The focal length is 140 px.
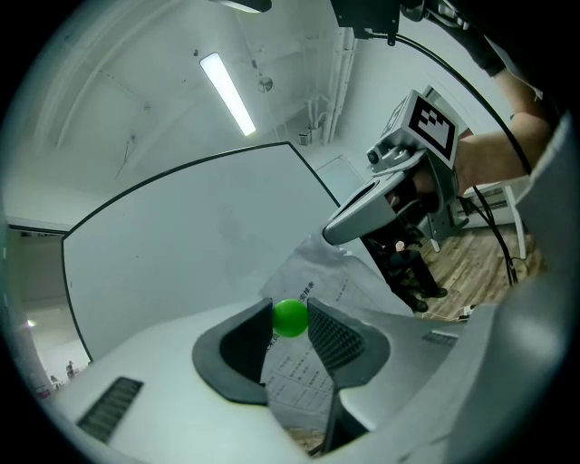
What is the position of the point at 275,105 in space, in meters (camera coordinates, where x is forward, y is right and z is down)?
(2.015, -0.259, -2.343)

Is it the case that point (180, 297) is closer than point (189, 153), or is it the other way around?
point (180, 297)

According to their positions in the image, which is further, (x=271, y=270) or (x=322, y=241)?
(x=271, y=270)

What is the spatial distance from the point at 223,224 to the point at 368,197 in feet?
1.31

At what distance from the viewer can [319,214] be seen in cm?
54.4

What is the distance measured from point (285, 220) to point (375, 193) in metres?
0.38

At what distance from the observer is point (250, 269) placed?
1.254ft

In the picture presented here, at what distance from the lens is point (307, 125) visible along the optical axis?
280.9cm

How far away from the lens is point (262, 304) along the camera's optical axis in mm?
101

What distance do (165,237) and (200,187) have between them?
0.676 ft

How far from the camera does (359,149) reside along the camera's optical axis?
270.6cm

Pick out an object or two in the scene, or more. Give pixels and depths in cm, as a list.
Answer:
- small green ball [290,317]: 10.6 cm
- whiteboard [181,245]: 33.7 cm

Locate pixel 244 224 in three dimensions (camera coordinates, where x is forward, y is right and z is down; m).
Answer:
(0.426, -0.146, -0.021)

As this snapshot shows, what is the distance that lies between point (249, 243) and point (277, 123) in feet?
10.00

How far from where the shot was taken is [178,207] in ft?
1.21

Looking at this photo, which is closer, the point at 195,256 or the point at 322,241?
the point at 322,241

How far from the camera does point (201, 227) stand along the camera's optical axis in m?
0.38

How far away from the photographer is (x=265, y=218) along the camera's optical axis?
457 mm
